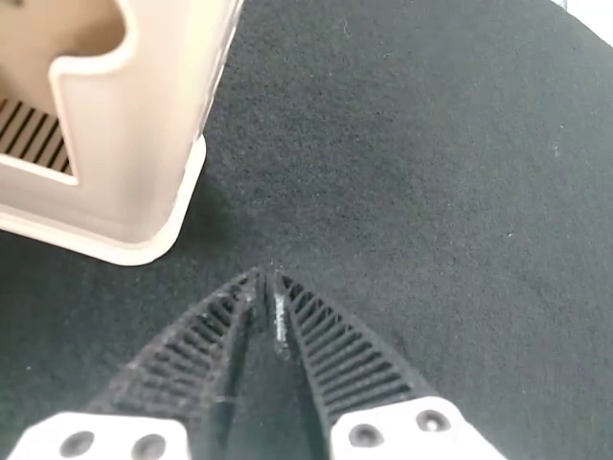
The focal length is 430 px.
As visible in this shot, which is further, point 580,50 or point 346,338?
point 580,50

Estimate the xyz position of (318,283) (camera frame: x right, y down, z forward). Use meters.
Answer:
(-0.002, 0.027, 0.222)

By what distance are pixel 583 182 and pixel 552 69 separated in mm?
109

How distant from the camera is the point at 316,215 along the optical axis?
237 millimetres

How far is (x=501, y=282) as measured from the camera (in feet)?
0.87

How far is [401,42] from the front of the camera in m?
0.31

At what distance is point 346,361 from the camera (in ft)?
0.33

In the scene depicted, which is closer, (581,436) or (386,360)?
(386,360)

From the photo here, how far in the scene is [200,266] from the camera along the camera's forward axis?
204 millimetres

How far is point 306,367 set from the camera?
0.10 meters

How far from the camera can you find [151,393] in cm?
8.9

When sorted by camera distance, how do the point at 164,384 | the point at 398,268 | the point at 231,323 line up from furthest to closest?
the point at 398,268 > the point at 231,323 > the point at 164,384

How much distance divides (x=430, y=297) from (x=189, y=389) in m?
0.18

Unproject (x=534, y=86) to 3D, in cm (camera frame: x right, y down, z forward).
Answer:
(17.2, -11.6, 35.0)

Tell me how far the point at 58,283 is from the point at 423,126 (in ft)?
0.75

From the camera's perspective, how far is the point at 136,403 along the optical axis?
8.6cm

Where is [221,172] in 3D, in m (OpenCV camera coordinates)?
(-0.052, -0.030, 0.226)

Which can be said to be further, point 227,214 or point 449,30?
point 449,30

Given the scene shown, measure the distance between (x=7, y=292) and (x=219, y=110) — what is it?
13.3cm

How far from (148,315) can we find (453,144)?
0.22 meters

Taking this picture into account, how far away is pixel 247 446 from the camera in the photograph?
0.18 meters

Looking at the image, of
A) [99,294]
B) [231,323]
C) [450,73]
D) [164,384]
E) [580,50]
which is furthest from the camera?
[580,50]

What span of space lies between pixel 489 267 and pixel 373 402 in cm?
19.9
